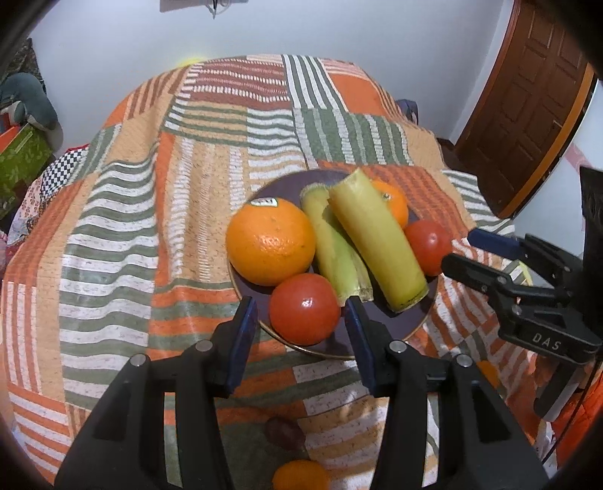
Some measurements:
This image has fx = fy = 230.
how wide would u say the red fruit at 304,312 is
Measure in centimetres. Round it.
About 4 cm.
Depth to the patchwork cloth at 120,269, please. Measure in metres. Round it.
About 0.16 m.
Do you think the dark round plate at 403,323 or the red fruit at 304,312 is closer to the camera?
The red fruit.
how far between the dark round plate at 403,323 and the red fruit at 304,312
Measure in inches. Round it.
About 4 in.
